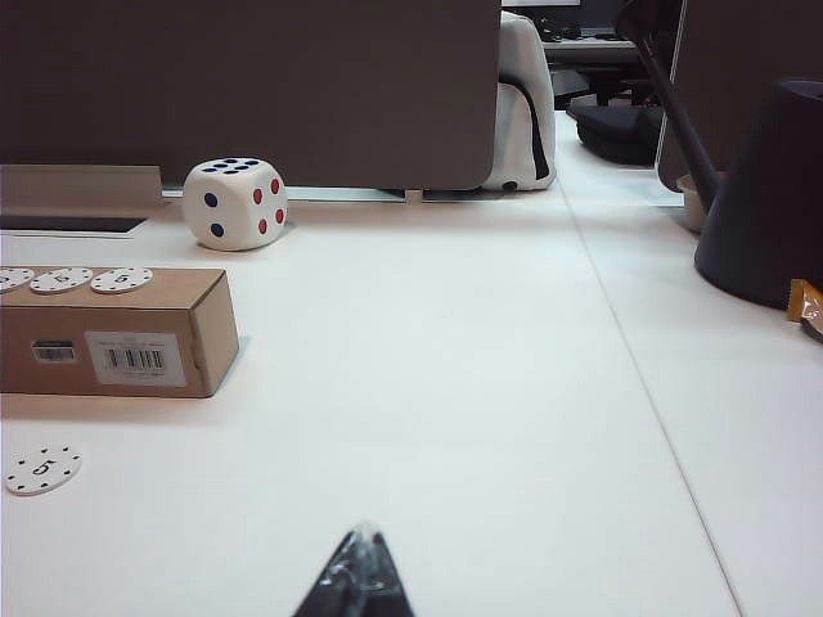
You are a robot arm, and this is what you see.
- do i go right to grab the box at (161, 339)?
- no
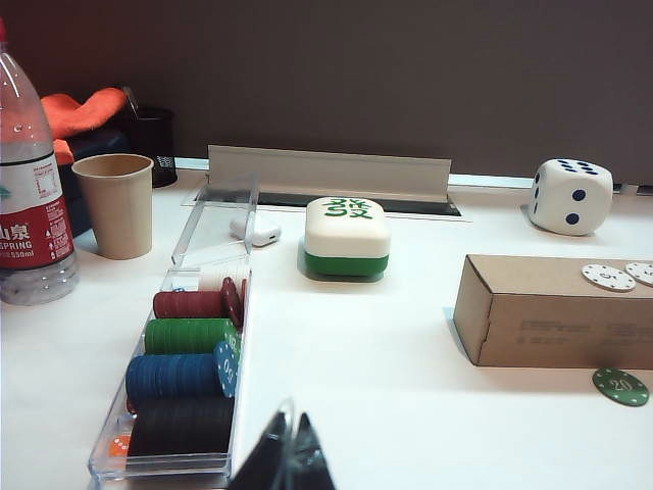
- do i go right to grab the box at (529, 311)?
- yes
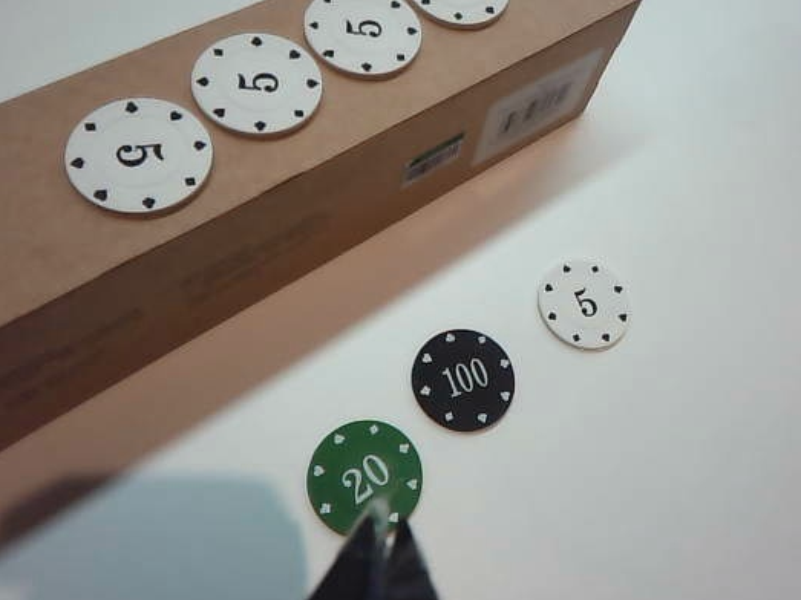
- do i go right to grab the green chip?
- no
